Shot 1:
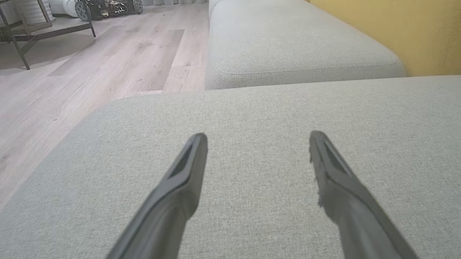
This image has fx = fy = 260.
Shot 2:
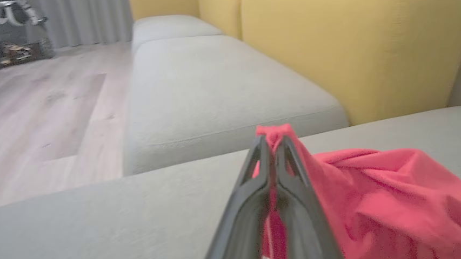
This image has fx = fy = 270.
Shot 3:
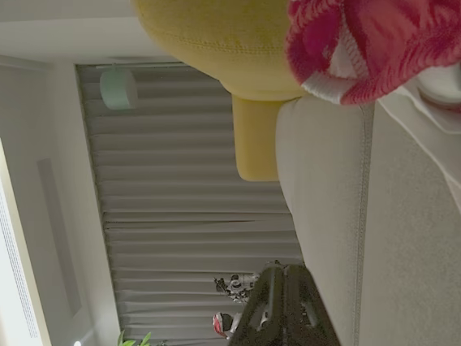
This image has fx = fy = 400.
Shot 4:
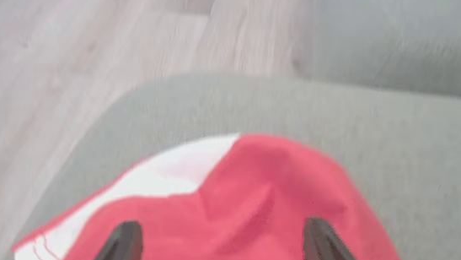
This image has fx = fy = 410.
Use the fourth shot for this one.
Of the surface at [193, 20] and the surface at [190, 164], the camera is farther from the surface at [193, 20].
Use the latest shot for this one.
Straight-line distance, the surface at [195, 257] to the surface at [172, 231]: 1.9 cm.
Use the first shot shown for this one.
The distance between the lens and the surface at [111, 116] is 46.8 cm.
